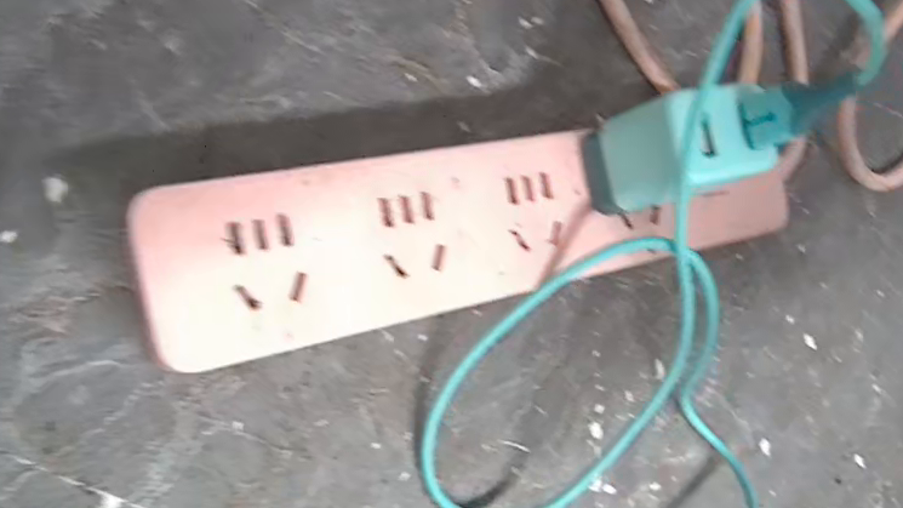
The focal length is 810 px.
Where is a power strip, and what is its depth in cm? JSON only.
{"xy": [276, 258], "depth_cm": 21.1}
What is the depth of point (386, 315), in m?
0.226
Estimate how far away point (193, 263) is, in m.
0.201
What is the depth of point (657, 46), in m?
0.319
